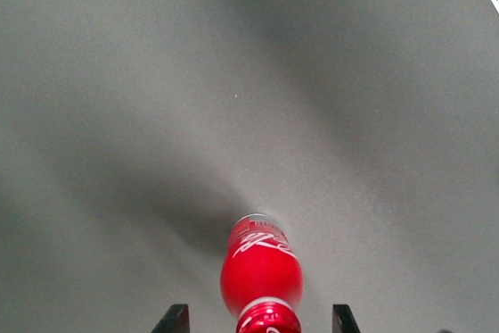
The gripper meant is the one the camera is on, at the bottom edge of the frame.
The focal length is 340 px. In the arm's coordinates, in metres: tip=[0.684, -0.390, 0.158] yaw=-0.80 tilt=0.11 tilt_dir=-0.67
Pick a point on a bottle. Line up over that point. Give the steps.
Bottle: at (260, 277)
Spot straight below the gripper: (256, 317)
Gap right in the image ≈ 0.004 m
Gap up in the image ≈ 0.011 m
Image right, in the arm's axes = (cos(yaw), sin(yaw)) = (cos(-0.80), sin(-0.80)) = (0.697, -0.717)
Image up, in the arm's axes = (-sin(yaw), cos(yaw)) = (0.717, 0.697)
Move = gap right × image right + gap up × image up = 0.004 × (0.697, -0.717) + 0.011 × (0.717, 0.697) = (0.011, 0.005) m
New position = tip + move = (0.684, -0.390) + (0.011, 0.005) = (0.695, -0.385) m
Distance to move = √(0.011² + 0.005²) = 0.012 m
Already lined up (within 0.02 m)? 0.012 < 0.02, so yes
